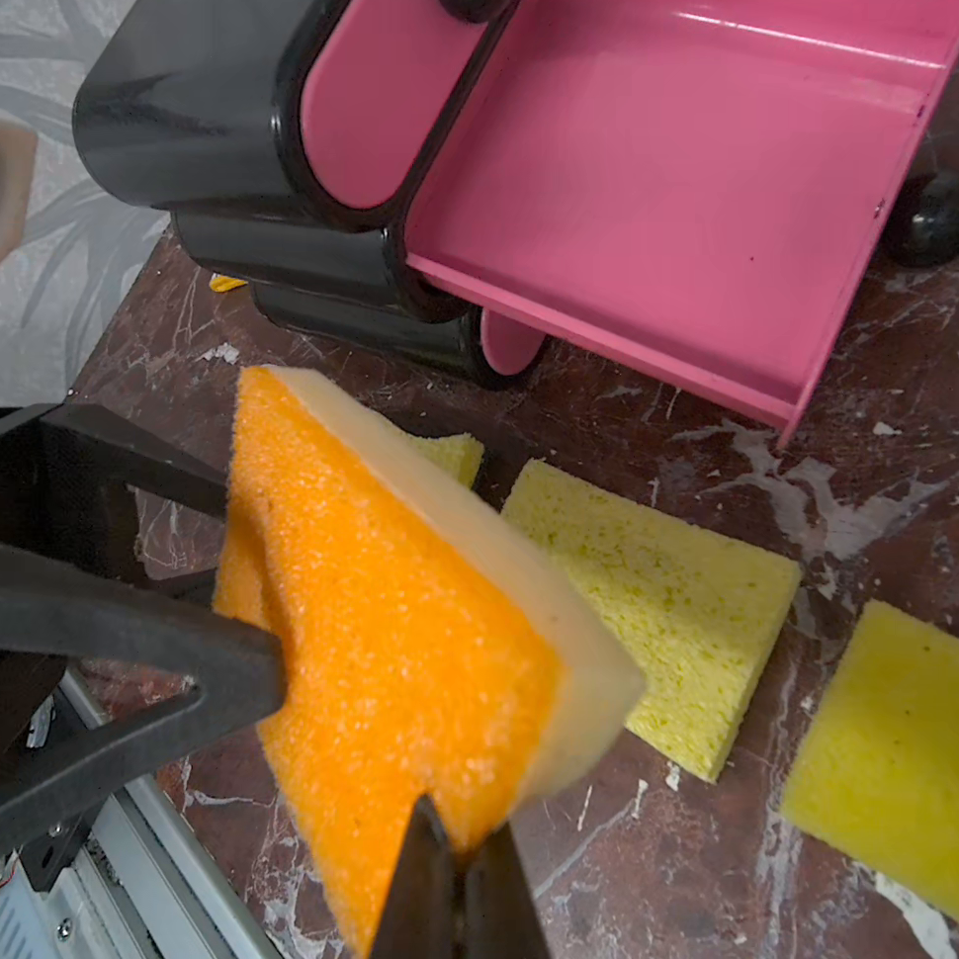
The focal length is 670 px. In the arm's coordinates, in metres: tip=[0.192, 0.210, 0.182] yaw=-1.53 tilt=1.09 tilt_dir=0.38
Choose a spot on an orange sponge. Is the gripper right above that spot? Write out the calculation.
Orange sponge: at (396, 644)
Where the gripper would land: (736, 848)
Gap right in the picture ≈ -0.003 m
Gap up in the picture ≈ 0.021 m
Picture right, in the arm's axes = (cos(yaw), sin(yaw)) = (cos(-1.53), sin(-1.53)) = (0.041, -0.999)
Picture up, in the arm's axes = (-sin(yaw), cos(yaw)) = (0.999, 0.041)
Move = gap right * picture right + gap up * picture up = -0.003 * (0.041, -0.999) + 0.021 * (0.999, 0.041) = (0.021, 0.004) m
Goal = tip + move = (0.192, 0.210) + (0.021, 0.004) = (0.213, 0.214) m
Distance to move = sqrt(0.021^2 + 0.004^2) = 0.021 m
Lined up (within 0.02 m)? 0.021 >= 0.02, so no
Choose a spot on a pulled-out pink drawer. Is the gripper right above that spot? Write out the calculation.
Pulled-out pink drawer: at (653, 152)
Where the gripper would land: (736, 848)
Gap right in the picture ≈ 0.027 m, after correcting for the viewing angle (in raw pixels, the point is left of the landing spot)
Gap up in the picture ≈ 0.245 m
Picture right, in the arm's axes = (cos(yaw), sin(yaw)) = (cos(-1.53), sin(-1.53)) = (0.041, -0.999)
Picture up, in the arm's axes = (-sin(yaw), cos(yaw)) = (0.999, 0.041)
Move = gap right * picture right + gap up * picture up = 0.027 * (0.041, -0.999) + 0.245 * (0.999, 0.041) = (0.246, -0.017) m
Goal = tip + move = (0.192, 0.210) + (0.246, -0.017) = (0.438, 0.193) m
Distance to move = sqrt(0.246^2 + (-0.017)^2) = 0.247 m
Lined up (within 0.02 m)? 0.247 >= 0.02, so no
